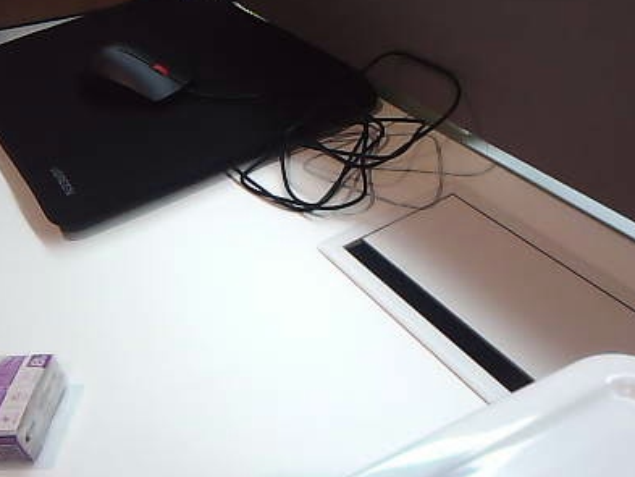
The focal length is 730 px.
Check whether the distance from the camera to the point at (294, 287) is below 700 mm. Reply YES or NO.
YES
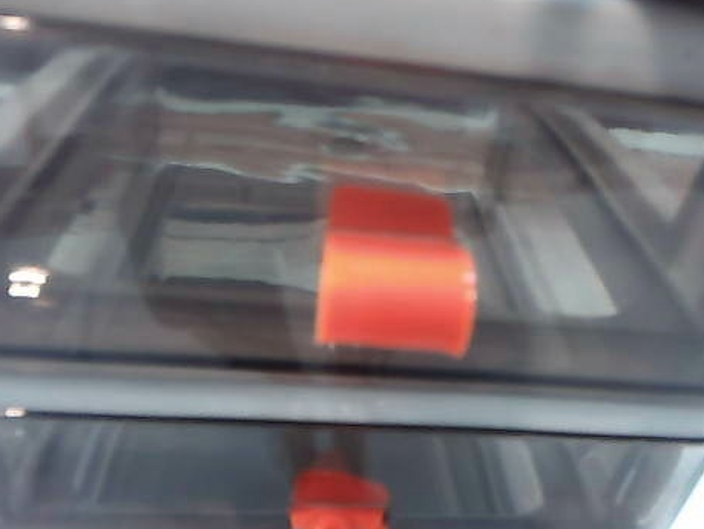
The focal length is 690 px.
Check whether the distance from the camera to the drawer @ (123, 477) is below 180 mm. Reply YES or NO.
YES
